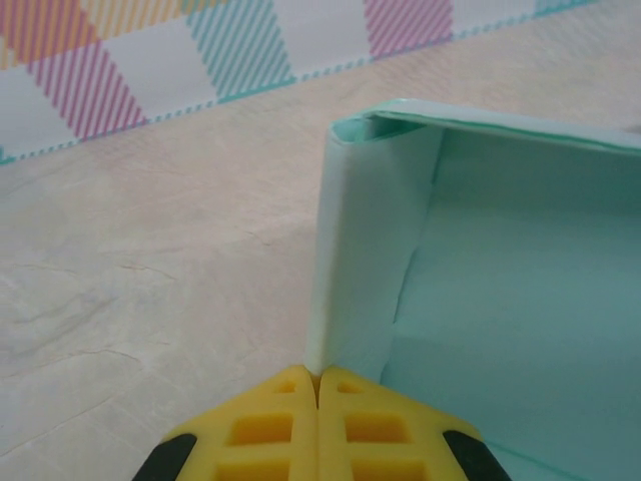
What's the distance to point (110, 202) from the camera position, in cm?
about 32.6 cm
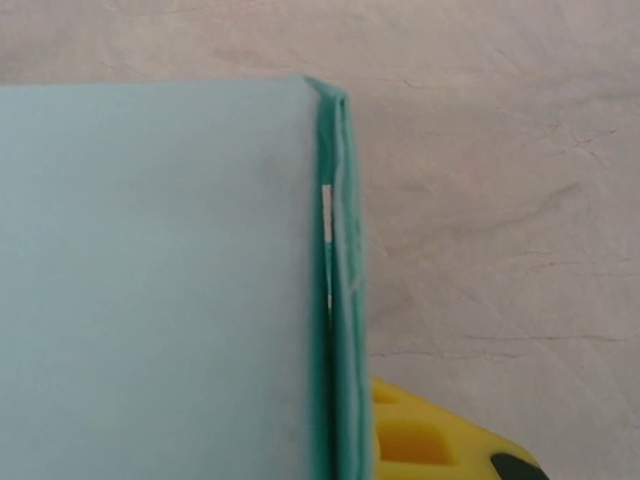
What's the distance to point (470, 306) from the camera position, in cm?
about 19.7 cm
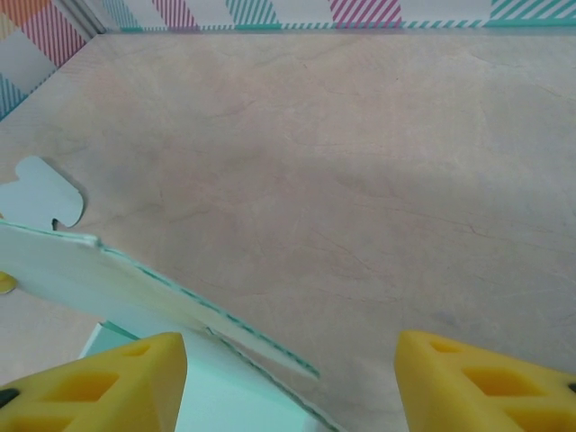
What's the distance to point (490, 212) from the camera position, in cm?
about 22.1 cm
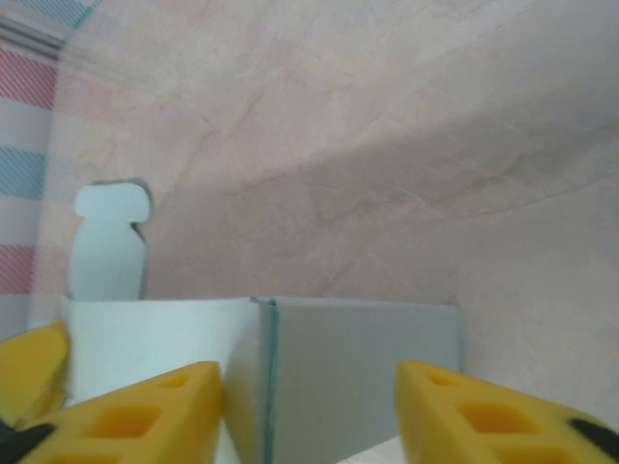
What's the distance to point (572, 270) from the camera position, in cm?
about 13.4 cm
